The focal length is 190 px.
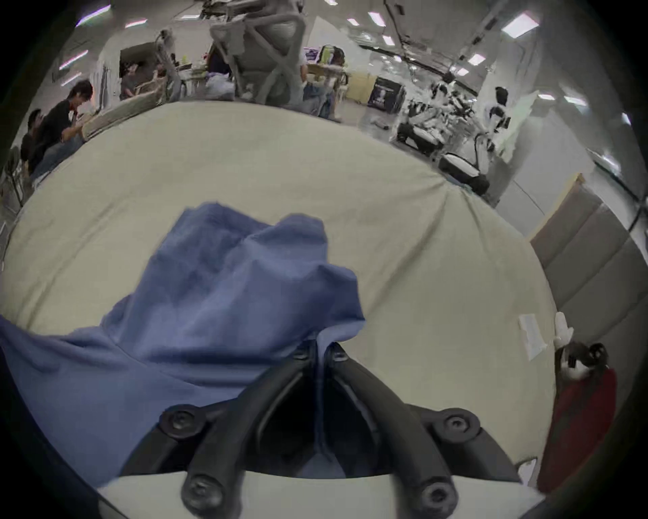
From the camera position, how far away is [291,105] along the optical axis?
2.612ft

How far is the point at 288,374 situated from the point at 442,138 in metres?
3.964

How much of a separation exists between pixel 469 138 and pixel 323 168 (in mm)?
3092

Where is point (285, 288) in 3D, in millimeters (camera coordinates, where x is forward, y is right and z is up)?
(119, -24, -18)

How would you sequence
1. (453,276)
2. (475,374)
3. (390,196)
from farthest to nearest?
(390,196), (453,276), (475,374)

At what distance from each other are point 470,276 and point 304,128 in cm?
51.4

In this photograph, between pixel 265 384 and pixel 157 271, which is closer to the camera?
pixel 265 384

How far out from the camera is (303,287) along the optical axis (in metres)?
0.121

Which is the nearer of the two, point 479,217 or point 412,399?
point 412,399

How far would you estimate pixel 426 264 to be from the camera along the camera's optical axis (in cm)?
22.1

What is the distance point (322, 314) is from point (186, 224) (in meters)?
0.144

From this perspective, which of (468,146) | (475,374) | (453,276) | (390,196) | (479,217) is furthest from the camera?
(468,146)

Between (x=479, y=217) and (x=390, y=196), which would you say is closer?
(x=390, y=196)

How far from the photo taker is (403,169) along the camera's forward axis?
0.415 m

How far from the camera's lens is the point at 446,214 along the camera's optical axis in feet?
1.070

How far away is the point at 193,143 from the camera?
30.0 centimetres

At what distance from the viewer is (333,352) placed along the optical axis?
0.090 m

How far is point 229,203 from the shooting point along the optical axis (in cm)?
20.9

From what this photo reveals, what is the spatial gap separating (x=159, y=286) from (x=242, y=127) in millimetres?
463

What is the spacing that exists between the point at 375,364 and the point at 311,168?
0.295 metres

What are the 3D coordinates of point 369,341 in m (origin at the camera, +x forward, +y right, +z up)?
(0.150, 0.038, -0.068)

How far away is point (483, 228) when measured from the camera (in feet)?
1.149

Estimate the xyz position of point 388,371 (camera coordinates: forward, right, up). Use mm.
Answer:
(136, 54, -92)
